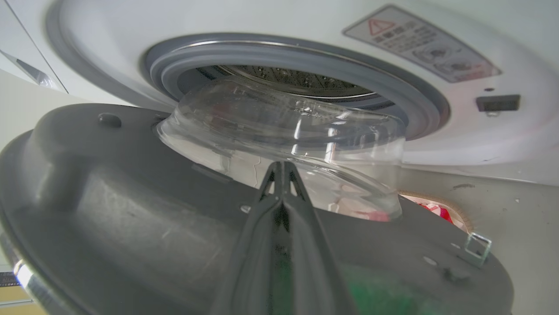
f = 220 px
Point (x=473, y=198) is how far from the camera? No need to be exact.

about 51 centimeters

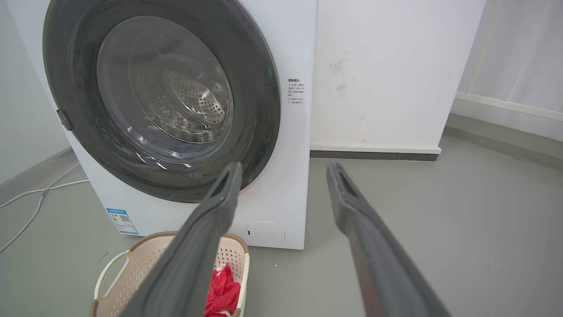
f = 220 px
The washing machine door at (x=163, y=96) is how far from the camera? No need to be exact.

about 50 centimeters

